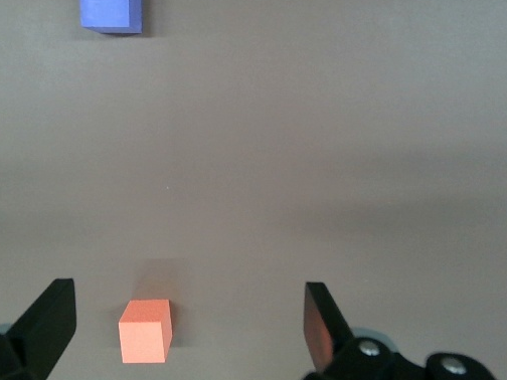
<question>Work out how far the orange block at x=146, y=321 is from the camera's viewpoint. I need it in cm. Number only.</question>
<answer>53.9</answer>
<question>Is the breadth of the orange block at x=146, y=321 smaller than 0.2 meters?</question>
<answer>yes</answer>
